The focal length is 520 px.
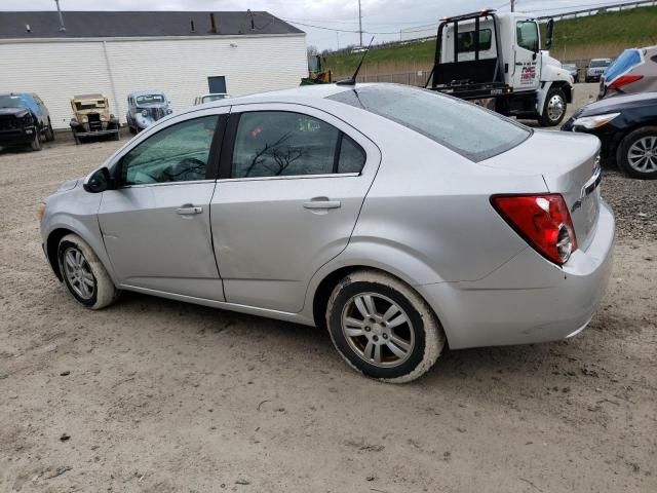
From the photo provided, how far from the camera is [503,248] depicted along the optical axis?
8.12 feet

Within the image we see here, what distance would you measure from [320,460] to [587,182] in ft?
6.59

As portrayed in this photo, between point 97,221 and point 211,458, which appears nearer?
point 211,458

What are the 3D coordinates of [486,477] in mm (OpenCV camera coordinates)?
(697, 1020, 2311)

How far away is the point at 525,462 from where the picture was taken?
7.77 feet

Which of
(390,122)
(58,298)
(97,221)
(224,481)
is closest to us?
(224,481)

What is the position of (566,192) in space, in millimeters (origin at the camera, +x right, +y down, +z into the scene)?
(1145, -260, 2516)

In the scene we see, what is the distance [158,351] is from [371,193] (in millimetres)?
1971

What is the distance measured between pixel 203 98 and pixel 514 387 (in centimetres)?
1771

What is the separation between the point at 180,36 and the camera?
3325cm

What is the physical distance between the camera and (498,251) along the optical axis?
2484 mm

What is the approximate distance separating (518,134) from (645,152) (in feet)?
15.2

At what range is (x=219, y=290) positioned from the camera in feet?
11.5

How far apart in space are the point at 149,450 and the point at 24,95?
2168 centimetres

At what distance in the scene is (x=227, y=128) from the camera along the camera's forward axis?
3.35 meters

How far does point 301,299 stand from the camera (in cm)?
315

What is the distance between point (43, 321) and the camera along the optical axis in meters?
4.29

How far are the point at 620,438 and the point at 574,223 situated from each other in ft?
3.40

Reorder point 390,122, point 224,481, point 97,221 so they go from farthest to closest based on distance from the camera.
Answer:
point 97,221 → point 390,122 → point 224,481

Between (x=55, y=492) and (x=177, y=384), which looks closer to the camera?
(x=55, y=492)

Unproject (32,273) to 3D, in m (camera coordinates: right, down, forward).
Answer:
(-3.13, 0.29, 5.51)

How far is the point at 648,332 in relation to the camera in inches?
132

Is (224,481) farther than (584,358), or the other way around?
(584,358)
